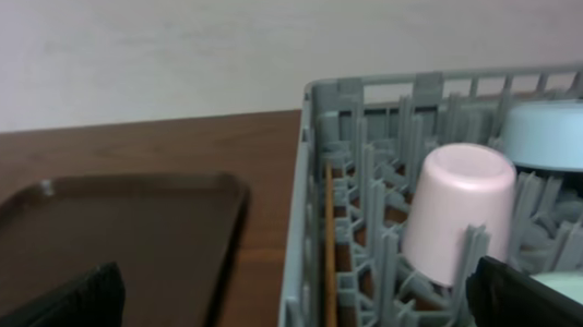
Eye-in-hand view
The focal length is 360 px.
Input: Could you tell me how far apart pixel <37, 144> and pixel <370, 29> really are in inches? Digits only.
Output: 23.0
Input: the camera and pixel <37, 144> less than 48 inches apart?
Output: Yes
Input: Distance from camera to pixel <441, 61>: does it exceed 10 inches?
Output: Yes
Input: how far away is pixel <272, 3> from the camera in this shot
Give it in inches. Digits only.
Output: 20.8
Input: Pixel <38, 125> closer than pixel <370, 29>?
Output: No
